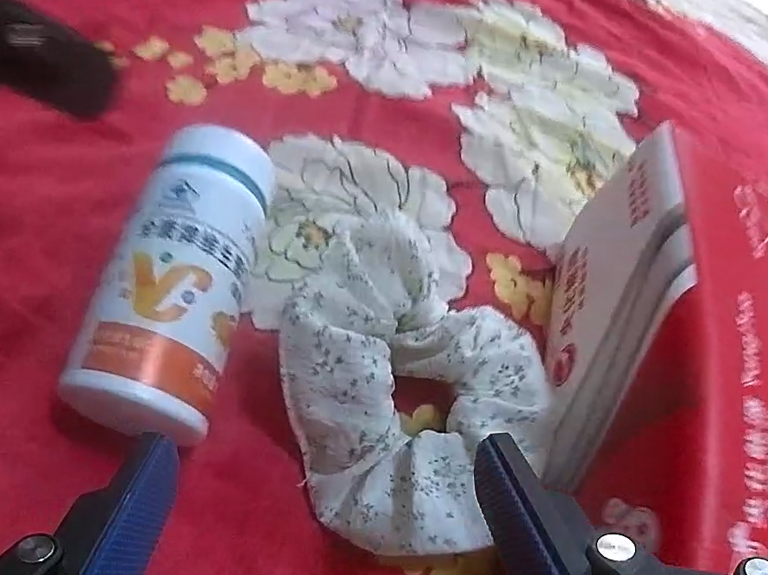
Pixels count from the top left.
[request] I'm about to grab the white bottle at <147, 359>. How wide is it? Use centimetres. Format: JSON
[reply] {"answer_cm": 4.4}
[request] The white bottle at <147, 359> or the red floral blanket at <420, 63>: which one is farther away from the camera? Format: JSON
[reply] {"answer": "red floral blanket"}
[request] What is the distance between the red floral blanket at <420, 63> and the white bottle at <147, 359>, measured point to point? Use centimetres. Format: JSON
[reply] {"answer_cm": 26.1}
